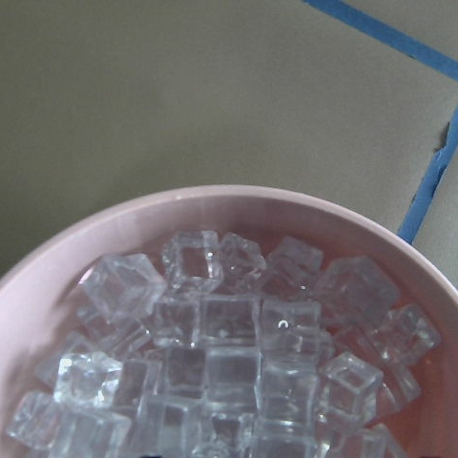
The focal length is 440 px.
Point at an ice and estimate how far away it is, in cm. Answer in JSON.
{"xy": [190, 257], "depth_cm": 18.8}
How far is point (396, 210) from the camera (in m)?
0.25
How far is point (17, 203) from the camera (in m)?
0.24
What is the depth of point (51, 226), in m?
0.24
